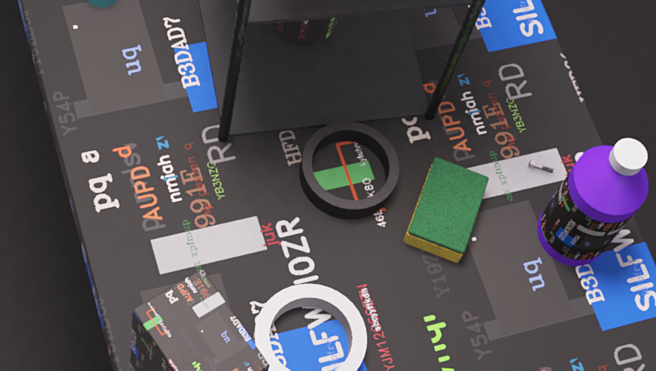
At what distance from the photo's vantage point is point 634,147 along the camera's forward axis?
3.964 ft

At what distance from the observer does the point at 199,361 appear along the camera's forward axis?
1.086m

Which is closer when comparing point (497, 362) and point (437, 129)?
point (497, 362)

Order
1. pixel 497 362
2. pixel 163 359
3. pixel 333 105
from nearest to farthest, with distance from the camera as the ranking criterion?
pixel 163 359, pixel 497 362, pixel 333 105

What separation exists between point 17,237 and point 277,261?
0.769 metres

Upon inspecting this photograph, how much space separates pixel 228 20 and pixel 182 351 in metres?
0.435

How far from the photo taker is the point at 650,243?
2.102 metres

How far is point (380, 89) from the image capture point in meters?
1.393

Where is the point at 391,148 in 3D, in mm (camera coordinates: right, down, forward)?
(61, -36, 1343)

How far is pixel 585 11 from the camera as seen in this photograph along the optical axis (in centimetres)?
227.4

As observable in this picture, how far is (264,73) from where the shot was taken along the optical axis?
1.382m

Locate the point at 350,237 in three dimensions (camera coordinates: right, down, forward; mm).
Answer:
(21, 50, 1322)

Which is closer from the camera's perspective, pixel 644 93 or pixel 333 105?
pixel 333 105

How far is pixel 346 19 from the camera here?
1.424 metres

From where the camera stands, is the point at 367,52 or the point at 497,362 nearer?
the point at 497,362

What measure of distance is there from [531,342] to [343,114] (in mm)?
291

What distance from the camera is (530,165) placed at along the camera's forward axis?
4.522ft

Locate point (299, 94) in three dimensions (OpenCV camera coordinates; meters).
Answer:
(-0.028, -0.091, 1.377)

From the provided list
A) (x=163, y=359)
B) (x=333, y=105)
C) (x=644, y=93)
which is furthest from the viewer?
(x=644, y=93)

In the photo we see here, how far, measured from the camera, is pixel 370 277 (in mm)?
1307

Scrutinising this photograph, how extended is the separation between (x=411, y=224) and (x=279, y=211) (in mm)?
127

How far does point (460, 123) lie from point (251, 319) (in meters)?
0.303

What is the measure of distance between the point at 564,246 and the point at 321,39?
0.320 meters
